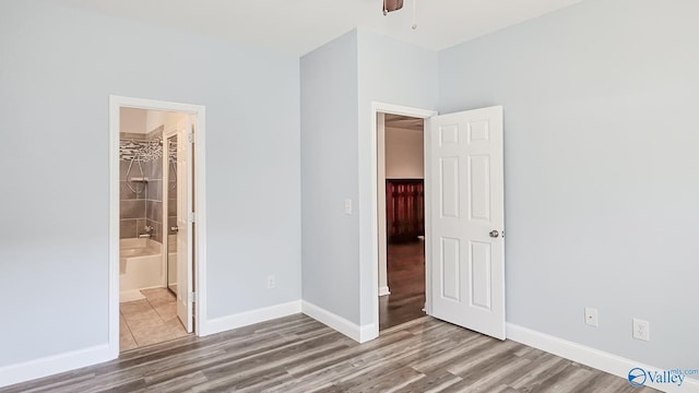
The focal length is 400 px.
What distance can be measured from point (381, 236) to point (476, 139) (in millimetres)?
1683

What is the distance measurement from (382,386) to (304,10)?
2689 millimetres

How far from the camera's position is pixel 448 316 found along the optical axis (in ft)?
12.0

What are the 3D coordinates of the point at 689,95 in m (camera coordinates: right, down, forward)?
(2.03, -0.60, 2.36)

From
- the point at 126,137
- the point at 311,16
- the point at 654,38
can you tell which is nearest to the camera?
the point at 654,38

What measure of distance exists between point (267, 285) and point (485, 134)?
2.41 m

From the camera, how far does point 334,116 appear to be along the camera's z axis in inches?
139

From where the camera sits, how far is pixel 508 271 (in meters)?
3.31

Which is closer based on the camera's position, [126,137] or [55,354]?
[55,354]

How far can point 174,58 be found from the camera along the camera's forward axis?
3.26m

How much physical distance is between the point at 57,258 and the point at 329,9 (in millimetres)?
2621

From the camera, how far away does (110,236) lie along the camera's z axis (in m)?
2.95

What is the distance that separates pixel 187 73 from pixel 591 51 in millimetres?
3110

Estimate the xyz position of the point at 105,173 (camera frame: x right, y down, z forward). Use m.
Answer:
(-1.81, -0.17, 2.94)

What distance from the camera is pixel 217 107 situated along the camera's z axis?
11.4 feet

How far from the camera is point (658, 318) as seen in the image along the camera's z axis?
8.18 ft

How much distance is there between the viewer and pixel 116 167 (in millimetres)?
2975

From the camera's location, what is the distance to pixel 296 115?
3.95m

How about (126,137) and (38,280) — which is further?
(126,137)

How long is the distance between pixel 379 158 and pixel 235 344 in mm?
2363

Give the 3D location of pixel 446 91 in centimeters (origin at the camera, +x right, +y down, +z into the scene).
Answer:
(92, -101, 377)

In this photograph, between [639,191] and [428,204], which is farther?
[428,204]

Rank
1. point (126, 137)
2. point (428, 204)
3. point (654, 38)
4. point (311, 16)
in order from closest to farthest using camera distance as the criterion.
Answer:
point (654, 38), point (311, 16), point (428, 204), point (126, 137)
